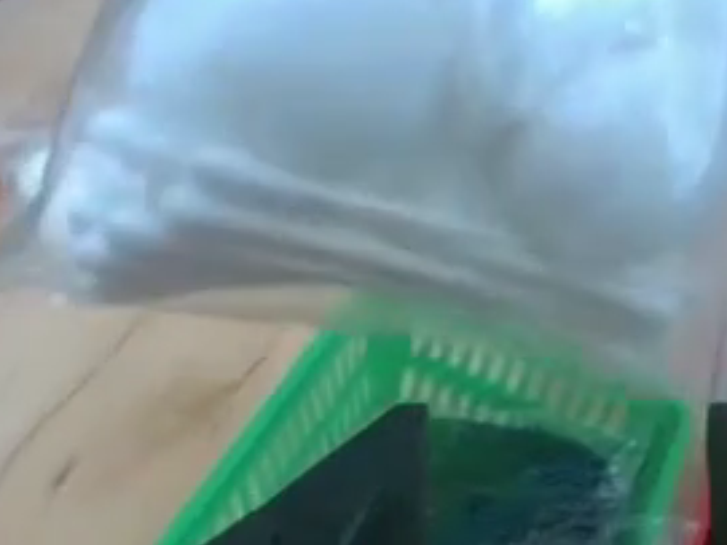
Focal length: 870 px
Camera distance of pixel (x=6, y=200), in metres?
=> Around 0.384 m
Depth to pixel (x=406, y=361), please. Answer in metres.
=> Around 0.300 m
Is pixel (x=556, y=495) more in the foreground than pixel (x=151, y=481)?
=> Yes
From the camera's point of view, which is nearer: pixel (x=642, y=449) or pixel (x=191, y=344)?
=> Pixel (x=642, y=449)
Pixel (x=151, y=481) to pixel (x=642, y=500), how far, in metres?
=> Around 0.159 m
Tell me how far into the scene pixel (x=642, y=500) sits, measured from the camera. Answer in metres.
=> Around 0.235 m
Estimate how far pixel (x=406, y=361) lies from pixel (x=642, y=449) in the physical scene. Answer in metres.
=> Around 0.086 m
